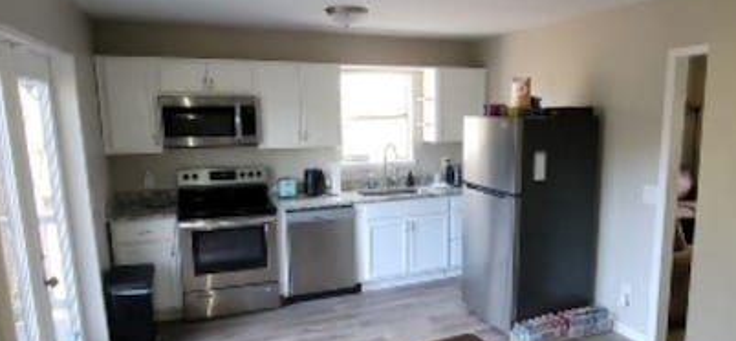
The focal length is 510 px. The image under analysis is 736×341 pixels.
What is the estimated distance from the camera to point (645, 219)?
11.0ft

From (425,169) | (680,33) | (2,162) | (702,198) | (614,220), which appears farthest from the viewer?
(425,169)

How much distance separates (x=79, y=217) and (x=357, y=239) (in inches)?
84.4

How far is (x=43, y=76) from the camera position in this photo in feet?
9.33

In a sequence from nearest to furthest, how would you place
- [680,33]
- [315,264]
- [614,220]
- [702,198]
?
[702,198] < [680,33] < [614,220] < [315,264]

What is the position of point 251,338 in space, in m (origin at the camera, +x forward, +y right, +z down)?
(3.76, -0.85, 1.24)

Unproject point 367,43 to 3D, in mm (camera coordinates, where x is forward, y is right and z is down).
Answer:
(4953, 11, -1216)

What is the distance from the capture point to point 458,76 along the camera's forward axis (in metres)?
5.05

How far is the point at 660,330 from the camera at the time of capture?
10.9 ft

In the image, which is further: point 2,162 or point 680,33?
point 680,33

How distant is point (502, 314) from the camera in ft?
11.9

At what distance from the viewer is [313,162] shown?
16.1ft

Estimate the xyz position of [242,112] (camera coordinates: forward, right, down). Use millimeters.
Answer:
(4339, -1024, -470)

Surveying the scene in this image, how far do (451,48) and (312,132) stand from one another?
181cm

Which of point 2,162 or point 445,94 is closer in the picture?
point 2,162

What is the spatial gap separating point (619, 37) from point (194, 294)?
147 inches

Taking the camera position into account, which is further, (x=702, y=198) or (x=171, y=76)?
(x=171, y=76)

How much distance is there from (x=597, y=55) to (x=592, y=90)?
26 cm

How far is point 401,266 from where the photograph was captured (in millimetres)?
4670

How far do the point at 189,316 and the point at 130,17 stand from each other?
7.75ft

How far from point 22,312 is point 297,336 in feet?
6.20

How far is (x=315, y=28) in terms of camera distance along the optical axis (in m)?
4.50

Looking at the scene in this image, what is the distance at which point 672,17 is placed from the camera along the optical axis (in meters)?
3.06
